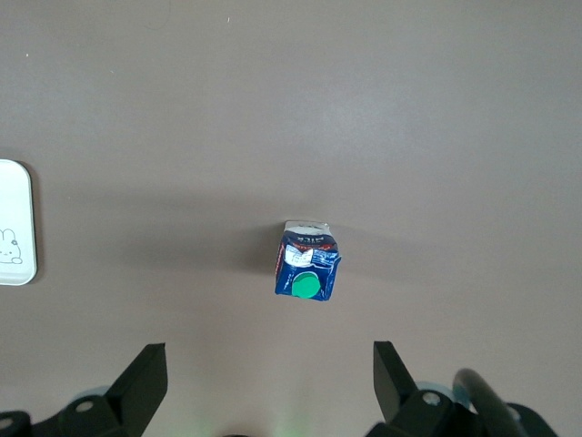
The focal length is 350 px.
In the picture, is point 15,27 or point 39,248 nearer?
point 15,27

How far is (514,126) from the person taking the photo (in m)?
0.575

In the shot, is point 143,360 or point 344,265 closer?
point 143,360

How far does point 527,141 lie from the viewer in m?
0.580

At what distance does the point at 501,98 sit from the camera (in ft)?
1.861

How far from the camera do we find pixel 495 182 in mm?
593

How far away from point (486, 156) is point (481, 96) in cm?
9.6

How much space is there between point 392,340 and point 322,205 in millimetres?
286

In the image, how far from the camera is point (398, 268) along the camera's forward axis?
62.3 centimetres

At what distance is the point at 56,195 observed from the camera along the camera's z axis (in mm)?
599

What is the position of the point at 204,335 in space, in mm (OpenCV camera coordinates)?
(-164, 213, 648)

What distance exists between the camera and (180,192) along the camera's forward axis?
59.9cm

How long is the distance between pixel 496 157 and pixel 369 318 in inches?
13.86

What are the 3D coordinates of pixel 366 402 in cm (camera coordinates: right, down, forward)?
(14.1, 35.3, 67.5)

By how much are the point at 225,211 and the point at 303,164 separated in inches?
6.08

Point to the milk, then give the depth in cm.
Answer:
[308,271], 41.8 cm

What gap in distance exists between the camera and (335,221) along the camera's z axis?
60.7cm
